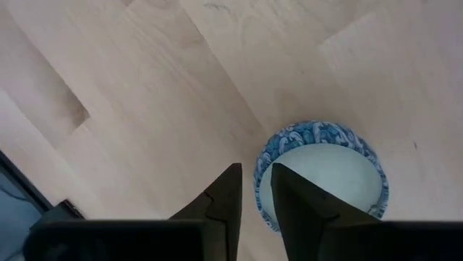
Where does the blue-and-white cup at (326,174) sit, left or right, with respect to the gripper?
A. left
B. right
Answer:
B
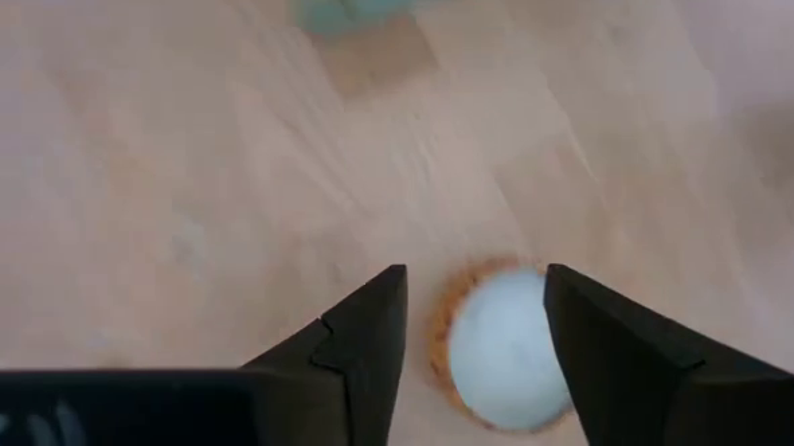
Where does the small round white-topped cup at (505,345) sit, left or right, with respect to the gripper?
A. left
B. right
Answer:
B
